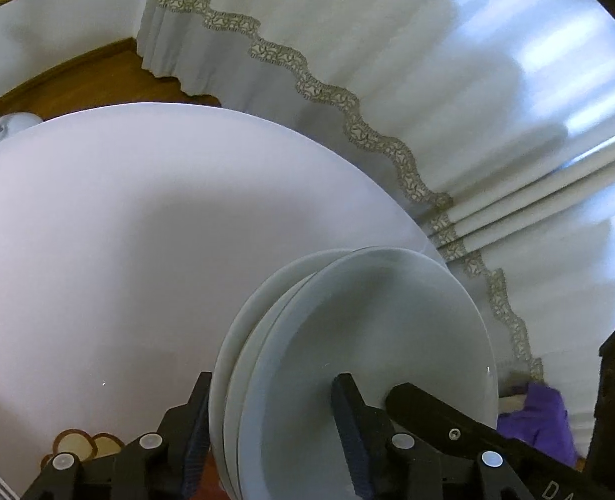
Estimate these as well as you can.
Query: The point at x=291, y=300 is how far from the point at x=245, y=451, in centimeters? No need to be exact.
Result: 5
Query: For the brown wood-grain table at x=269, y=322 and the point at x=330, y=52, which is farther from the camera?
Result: no brown wood-grain table in view
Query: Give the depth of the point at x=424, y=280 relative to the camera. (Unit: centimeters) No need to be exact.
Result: 14
